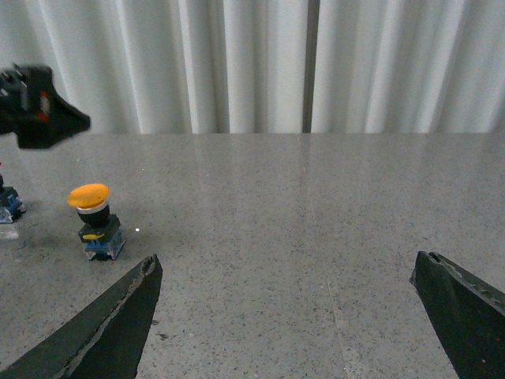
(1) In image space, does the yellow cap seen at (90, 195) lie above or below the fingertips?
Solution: Above.
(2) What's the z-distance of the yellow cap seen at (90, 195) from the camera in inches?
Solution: About 11.7 in.
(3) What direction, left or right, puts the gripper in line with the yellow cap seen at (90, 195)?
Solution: Left.
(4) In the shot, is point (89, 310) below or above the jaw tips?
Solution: Below.
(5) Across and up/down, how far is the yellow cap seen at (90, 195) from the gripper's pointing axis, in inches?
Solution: 6.4 in left / 3.2 in down.
